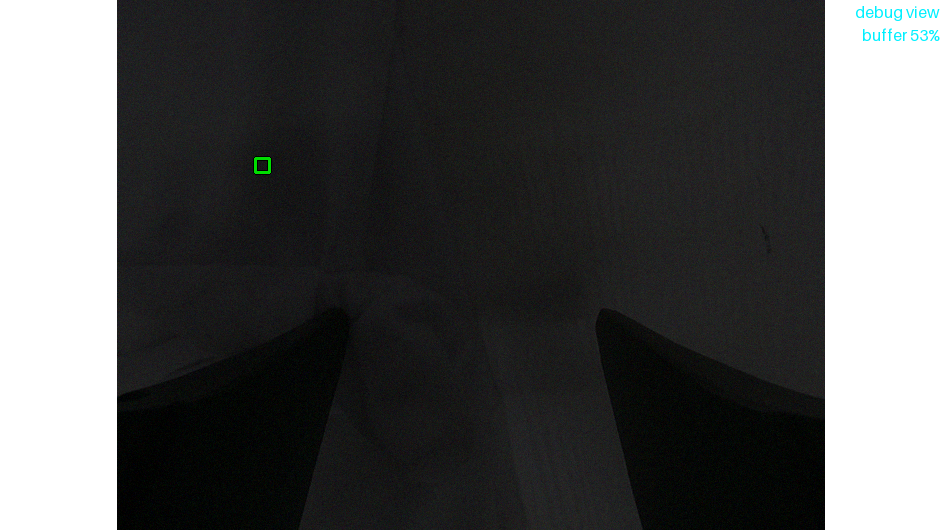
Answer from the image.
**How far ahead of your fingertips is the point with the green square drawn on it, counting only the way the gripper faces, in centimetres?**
It's 5.0 centimetres.

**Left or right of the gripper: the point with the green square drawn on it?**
Left, no doubt.

